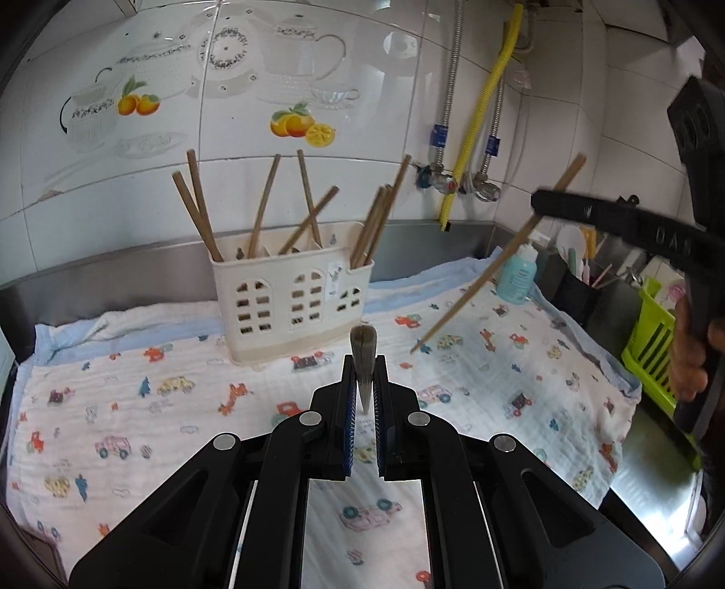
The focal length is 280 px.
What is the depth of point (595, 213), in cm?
10.9
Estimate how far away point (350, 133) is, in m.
0.38
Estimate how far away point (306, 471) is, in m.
0.06
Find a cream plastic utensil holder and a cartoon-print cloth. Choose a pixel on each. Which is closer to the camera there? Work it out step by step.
Cream plastic utensil holder: at (283, 305), depth ≈ 29.8 cm
Cartoon-print cloth: at (368, 524), depth ≈ 17.9 cm
Compare the depths: 17.9 < 29.8
Closer: cartoon-print cloth
